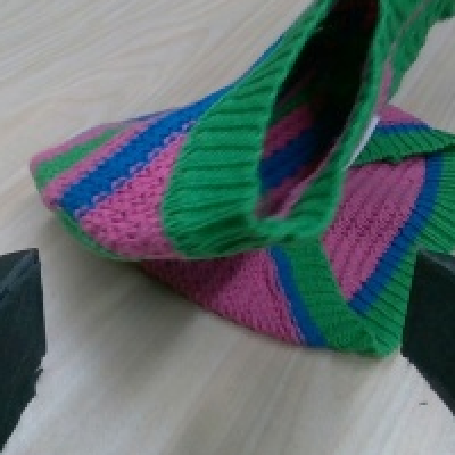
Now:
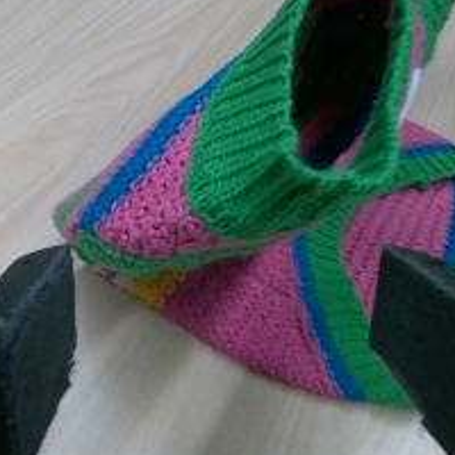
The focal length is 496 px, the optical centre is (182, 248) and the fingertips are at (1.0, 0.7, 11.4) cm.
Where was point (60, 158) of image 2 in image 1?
[90, 117]
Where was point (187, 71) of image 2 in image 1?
[217, 50]
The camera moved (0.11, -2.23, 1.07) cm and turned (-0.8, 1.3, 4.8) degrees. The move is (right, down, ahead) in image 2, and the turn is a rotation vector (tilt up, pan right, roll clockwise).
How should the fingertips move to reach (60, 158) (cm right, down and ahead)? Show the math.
Same point in image 1: (90, 117)
Lens distortion: small
Corrected for the turn = (90, 117) rotated by (0.8, -1.3, -4.8) degrees = (67, 118)
Disparity in y = 118 - 158 = -40 px
Pixels from centre = 118 - 248 = -130 px
Depth = (focal length × move down - pixels from centre × move ahead) / disparity = (496 × (-2.23) - (-130) × 1.07) / (-40) = (-1106.08 - (-139.1)) / (-40) = -966.98 / (-40) = 24.2 cm
Right of the camera = (x - centre x) × depth / focal length = (60 - 182) × 24.2 / 496 = -6.0 cm
Down from the camera = (y - centre y) × depth / focal length = (158 - 248) × 24.2 / 496 = -4.4 cm
Offset = (right, down, depth) - fingertips = (-6.0, -4.4, 24.2) - (1.0, 0.7, 11.4) = (-7.0, -5.1, 12.8) cm
Between the fingers? no
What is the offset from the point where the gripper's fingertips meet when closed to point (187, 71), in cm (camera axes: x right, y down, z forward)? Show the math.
Same point in image 1: (217, 50)
Lens distortion: small
Corrected for the turn = (217, 50) rotated by (0.8, -1.3, -4.8) degrees = (189, 40)
Disparity in y = 40 - 71 = -31 px
Pixels from centre = 40 - 248 = -208 px
Depth = (focal length × move down - pixels from centre × move ahead) / disparity = (496 × (-2.23) - (-208) × 1.07) / (-31) = (-1106.08 - (-222.56)) / (-31) = -883.52 / (-31) = 28.5 cm
Right of the camera = (x - centre x) × depth / focal length = (187 - 182) × 28.5 / 496 = 0.3 cm
Down from the camera = (y - centre y) × depth / focal length = (71 - 248) × 28.5 / 496 = -10.2 cm
Offset = (right, down, depth) - fingertips = (0.3, -10.2, 28.5) - (1.0, 0.7, 11.4) = (-0.7, -10.9, 17.1) cm
Between the fingers? no
